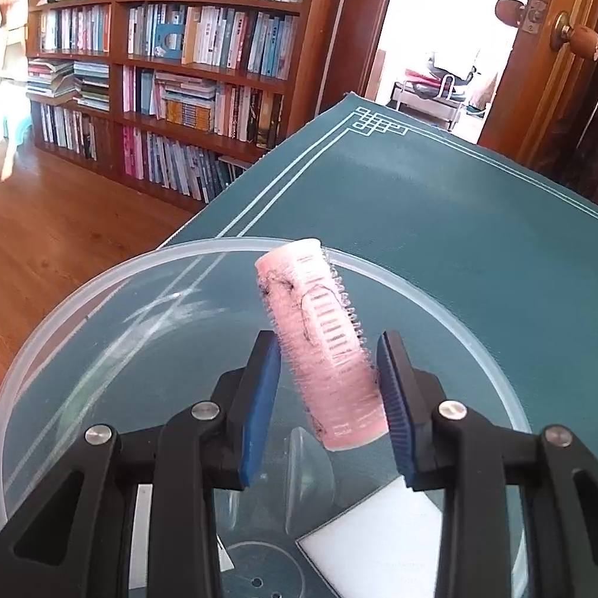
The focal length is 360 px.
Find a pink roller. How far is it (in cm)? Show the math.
Location: (323, 348)
Endpoints: (288, 359), (360, 331)
Span in the image = √((360 − 288)² + (359 − 331)²) = 77 px
Real span ≈ 2.6 cm
Distance = focal length × real span ÷ span in the image = 360 × 2.6 ÷ 77 = 12.2 cm
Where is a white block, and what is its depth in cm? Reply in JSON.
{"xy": [376, 537], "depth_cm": 9.5}
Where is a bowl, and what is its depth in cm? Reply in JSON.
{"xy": [38, 366], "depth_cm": 11.1}
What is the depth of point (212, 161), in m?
1.270
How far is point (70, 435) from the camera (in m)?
0.116
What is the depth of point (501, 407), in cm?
13.9
